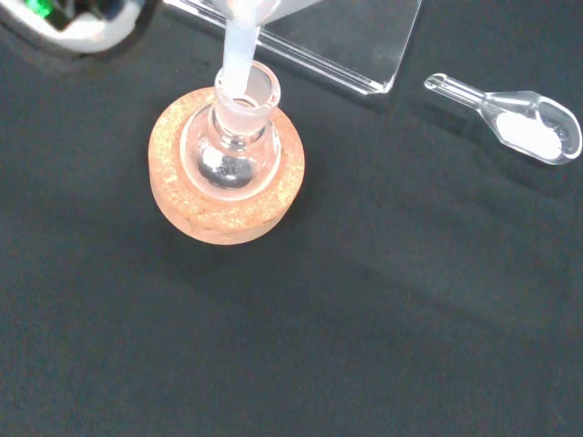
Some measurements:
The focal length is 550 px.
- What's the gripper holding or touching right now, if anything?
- It's not clear that it's holding anything, but a translucent white piece at the top of the view reaches into the mouth of the glass vessel.
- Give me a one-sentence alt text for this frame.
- Top-down view of a round glass flask on a cork ring, with a clear scoop-shaped glass piece holding white material off to the right on a dark surface.
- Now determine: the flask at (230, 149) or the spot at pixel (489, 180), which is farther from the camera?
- the spot at pixel (489, 180)
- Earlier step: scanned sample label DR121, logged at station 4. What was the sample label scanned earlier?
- Sample label DR121
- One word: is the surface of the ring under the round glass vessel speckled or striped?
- Speckled
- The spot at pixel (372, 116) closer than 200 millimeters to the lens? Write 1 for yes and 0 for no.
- 0
